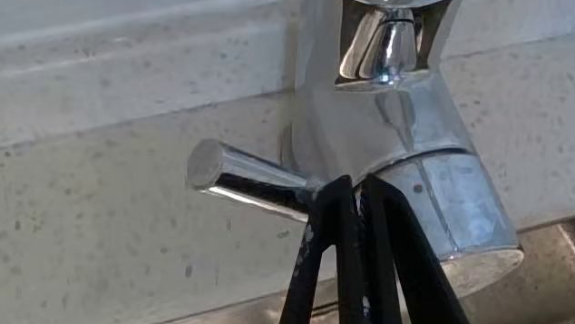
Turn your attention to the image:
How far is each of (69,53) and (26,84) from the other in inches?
0.97

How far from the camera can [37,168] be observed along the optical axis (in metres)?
0.28

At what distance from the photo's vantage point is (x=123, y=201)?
270 millimetres

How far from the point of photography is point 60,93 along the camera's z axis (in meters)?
0.29

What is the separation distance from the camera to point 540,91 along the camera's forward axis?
1.039 ft

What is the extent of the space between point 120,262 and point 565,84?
0.816 ft

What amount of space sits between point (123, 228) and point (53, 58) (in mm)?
89

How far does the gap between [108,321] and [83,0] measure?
0.14 metres

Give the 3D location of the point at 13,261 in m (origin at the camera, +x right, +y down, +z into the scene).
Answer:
(-0.118, 0.043, 0.250)

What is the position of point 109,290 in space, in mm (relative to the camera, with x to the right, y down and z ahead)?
(-75, 54, 242)

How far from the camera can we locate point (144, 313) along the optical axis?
23.7 centimetres

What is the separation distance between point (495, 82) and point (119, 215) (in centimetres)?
20.8

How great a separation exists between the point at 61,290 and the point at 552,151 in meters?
0.24

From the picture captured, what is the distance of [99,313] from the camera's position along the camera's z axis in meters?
0.24

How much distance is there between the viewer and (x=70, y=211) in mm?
266

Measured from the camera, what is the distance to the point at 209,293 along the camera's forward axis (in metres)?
0.24

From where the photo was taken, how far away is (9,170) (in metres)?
0.28

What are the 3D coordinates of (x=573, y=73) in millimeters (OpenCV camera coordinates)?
(158, -49, 325)
